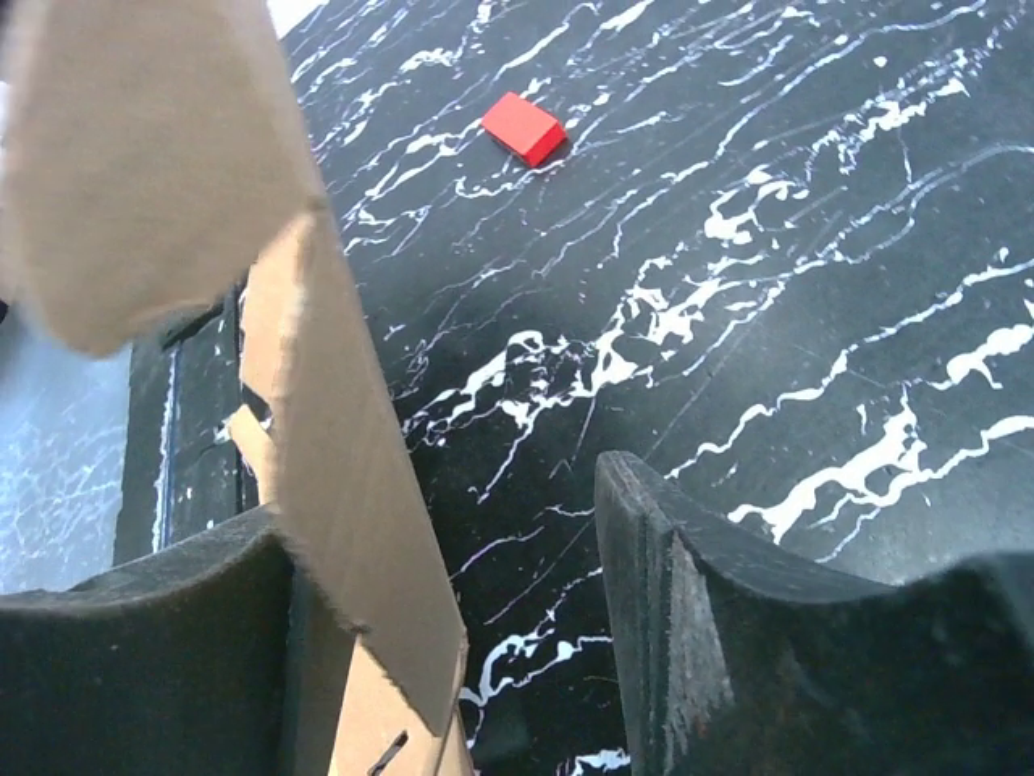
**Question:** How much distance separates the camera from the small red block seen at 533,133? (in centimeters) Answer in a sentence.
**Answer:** The small red block seen at 533,133 sits 37.3 cm from the camera.

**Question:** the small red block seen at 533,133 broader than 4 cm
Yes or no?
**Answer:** no

